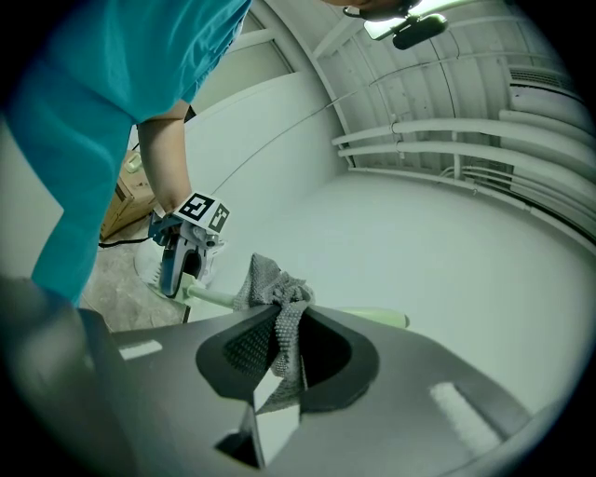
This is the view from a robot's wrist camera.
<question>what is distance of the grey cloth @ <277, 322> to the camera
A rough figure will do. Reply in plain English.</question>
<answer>Around 9 cm.</answer>
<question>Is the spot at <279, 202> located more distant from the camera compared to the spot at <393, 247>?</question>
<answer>Yes</answer>
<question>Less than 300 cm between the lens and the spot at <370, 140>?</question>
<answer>Yes</answer>
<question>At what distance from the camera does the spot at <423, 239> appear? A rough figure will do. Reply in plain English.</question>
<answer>Close to 64 cm.</answer>
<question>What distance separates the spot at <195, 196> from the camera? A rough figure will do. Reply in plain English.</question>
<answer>Depth: 23 cm.</answer>
